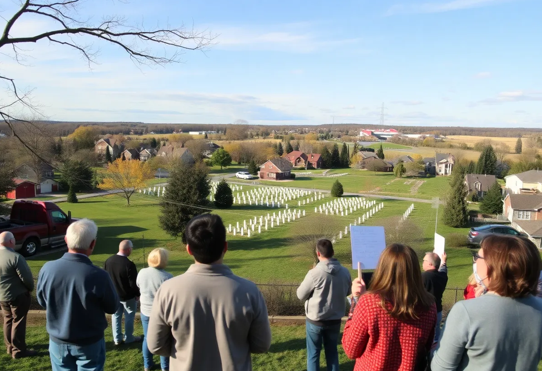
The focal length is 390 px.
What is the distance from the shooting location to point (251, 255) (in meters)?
23.6

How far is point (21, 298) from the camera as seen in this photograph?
5.15m

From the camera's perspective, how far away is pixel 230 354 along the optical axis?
2.41 meters

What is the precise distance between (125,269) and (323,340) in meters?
2.75

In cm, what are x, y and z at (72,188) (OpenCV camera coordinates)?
(-2116, 37, 4186)

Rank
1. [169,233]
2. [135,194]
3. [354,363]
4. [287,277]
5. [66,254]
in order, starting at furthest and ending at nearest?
[135,194], [169,233], [287,277], [354,363], [66,254]

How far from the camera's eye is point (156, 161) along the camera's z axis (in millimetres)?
62744

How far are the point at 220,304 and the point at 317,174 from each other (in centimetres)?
7651

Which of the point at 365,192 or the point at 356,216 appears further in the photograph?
the point at 365,192

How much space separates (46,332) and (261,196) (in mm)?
41904

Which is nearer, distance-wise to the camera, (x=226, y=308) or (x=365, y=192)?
(x=226, y=308)

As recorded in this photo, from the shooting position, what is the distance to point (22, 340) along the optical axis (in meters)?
5.10

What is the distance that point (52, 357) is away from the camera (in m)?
3.54

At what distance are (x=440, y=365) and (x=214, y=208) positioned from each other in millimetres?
38079

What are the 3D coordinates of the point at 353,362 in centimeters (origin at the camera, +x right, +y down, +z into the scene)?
(107, 230, 512)

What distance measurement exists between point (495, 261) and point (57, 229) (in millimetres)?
19821

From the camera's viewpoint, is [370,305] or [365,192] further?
[365,192]

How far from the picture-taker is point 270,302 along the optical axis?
8067 mm

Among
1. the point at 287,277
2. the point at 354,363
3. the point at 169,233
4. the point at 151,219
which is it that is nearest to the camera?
the point at 354,363

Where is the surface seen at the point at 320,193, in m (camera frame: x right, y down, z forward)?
(6.25, 1.08, 50.16)

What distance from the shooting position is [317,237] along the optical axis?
74.9ft

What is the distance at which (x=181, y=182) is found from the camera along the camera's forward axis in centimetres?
2679

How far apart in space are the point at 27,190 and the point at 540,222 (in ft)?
165
